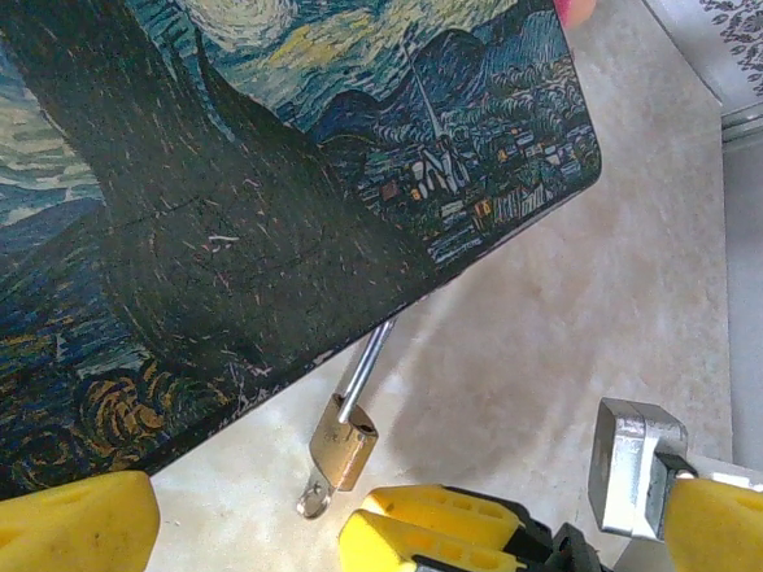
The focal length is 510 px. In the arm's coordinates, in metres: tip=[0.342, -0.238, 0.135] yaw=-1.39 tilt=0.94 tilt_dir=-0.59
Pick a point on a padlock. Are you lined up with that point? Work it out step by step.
Padlock: at (344, 441)
Going straight down, the gripper lands at: (172, 450)
Gap right in the image ≈ 0.053 m
Gap up in the image ≈ 0.002 m
Image right, in the arm's axes = (cos(yaw), sin(yaw)) = (cos(-1.39), sin(-1.39)) = (0.180, -0.984)
Image up, in the arm's axes = (-sin(yaw), cos(yaw)) = (0.984, 0.180)
Move = gap right × image right + gap up × image up = 0.053 × (0.180, -0.984) + 0.002 × (0.984, 0.180) = (0.012, -0.052) m
Goal = tip + move = (0.342, -0.238) + (0.012, -0.052) = (0.354, -0.290) m
Length of the move = √(0.012² + (-0.052)²) = 0.053 m
Lined up (within 0.02 m)? 0.053 ≥ 0.02, so no
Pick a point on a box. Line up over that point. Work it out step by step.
Box: at (260, 195)
Going straight down, the gripper lands at: (172, 450)
Gap right in the image ≈ -0.014 m, after correcting for the viewing angle (in raw pixels, the point is right of the landing spot)
Gap up in the image ≈ 0.066 m
Image right, in the arm's axes = (cos(yaw), sin(yaw)) = (cos(-1.39), sin(-1.39)) = (0.180, -0.984)
Image up, in the arm's axes = (-sin(yaw), cos(yaw)) = (0.984, 0.180)
Move = gap right × image right + gap up × image up = -0.014 × (0.180, -0.984) + 0.066 × (0.984, 0.180) = (0.062, 0.026) m
Goal = tip + move = (0.342, -0.238) + (0.062, 0.026) = (0.404, -0.212) m
Length of the move = √(0.062² + 0.026²) = 0.067 m
Lined up already (within 0.02 m)? 0.067 ≥ 0.02, so no
